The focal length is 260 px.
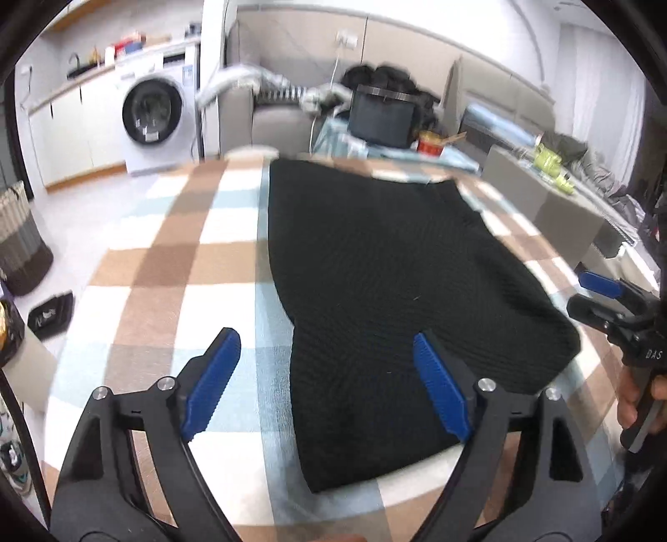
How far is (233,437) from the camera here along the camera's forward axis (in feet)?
0.475

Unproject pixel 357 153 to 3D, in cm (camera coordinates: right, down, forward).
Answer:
(11.0, -39.9, 85.8)

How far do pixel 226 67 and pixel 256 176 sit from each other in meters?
1.460

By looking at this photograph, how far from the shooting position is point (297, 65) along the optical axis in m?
1.597

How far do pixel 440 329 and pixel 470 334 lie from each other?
0.113 ft

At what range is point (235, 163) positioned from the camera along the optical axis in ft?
1.574

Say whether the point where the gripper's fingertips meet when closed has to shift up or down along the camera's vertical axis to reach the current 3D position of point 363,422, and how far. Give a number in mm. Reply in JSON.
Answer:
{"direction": "down", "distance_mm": 76}

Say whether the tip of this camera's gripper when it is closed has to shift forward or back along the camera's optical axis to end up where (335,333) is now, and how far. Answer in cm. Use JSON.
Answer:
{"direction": "forward", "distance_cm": 7.8}

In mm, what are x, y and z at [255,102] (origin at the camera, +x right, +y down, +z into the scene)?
(-422, -956, 1253)

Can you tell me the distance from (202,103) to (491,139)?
218.4 cm

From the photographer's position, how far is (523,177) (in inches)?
24.33

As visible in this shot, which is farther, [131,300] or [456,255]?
[456,255]

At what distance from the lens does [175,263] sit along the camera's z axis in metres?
0.262

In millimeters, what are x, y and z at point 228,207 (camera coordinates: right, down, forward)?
(-146, -86, 354)

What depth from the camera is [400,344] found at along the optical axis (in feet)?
0.679

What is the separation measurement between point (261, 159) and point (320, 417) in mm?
493

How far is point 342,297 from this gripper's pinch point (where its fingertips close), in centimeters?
10.8

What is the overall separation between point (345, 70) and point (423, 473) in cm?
238.4

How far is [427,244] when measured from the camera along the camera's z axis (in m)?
0.310

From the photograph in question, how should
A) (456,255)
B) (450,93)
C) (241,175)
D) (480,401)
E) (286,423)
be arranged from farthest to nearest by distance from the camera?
(450,93)
(241,175)
(456,255)
(286,423)
(480,401)

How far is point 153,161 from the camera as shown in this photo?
138.8cm

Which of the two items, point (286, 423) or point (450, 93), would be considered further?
point (450, 93)

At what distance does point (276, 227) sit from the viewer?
0.299m

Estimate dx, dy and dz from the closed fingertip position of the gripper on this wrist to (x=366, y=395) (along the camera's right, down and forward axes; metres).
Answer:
(0.029, 0.061, 0.040)

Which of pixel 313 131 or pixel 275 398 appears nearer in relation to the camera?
pixel 275 398

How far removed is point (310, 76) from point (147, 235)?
2.043 metres

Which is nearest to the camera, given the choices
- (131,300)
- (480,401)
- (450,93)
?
(480,401)
